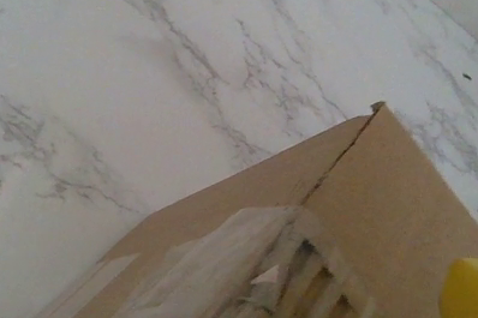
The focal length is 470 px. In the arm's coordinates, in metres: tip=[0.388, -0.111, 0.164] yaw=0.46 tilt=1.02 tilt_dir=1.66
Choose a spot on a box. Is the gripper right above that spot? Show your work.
Box: pixel (358, 232)
Going straight down, the gripper lands at: (204, 280)
Offset right in the image ≈ 0.031 m
Offset up in the image ≈ 0.010 m
Image right, in the arm's axes = (cos(yaw), sin(yaw)) = (cos(0.46), sin(0.46)) = (0.896, 0.444)
Image up, in the arm's axes = (-sin(yaw), cos(yaw)) = (-0.444, 0.896)
Move = offset right × image right + offset up × image up = 0.031 × (0.896, 0.444) + 0.010 × (-0.444, 0.896) = (0.023, 0.023) m
Goal = tip + move = (0.388, -0.111) + (0.023, 0.023) = (0.411, -0.088) m
Distance to move = √(0.023² + 0.023²) = 0.033 m
Lined up (within 0.02 m)? 0.033 ≥ 0.02, so no
